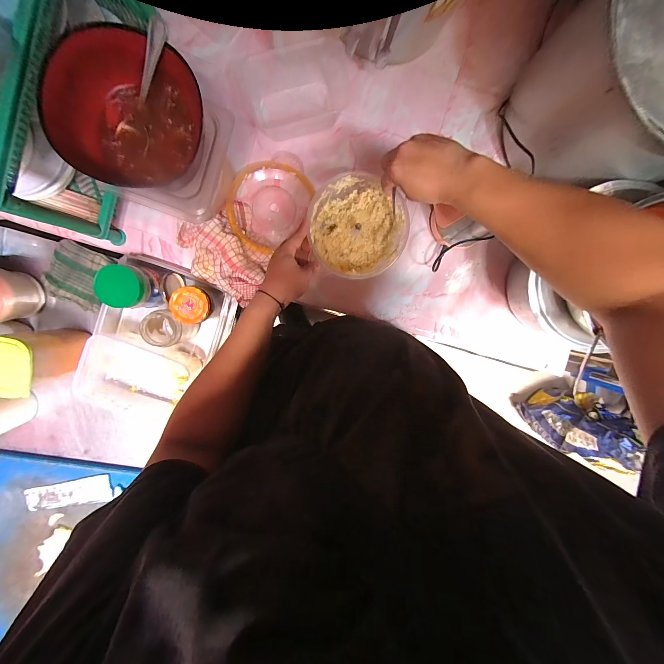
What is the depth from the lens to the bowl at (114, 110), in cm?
37.9
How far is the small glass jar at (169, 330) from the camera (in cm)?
55.8
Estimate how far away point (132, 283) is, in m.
0.497
